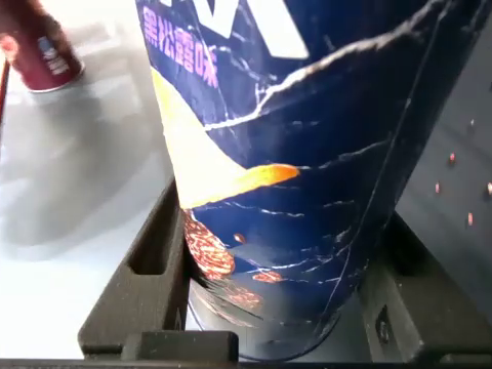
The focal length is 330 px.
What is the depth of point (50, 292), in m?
0.210
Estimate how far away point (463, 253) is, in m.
0.196
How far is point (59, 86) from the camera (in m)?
0.360
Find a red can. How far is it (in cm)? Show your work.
Location: (38, 52)
Edges: (4, 52), (54, 20)
Size in the image = √((54 - 4)² + (52 - 20)²) = 59 px
True size ≈ 5.7 cm
Depth = focal length · true size / size in the image = 330 · 5.7 / 59 = 31.9 cm
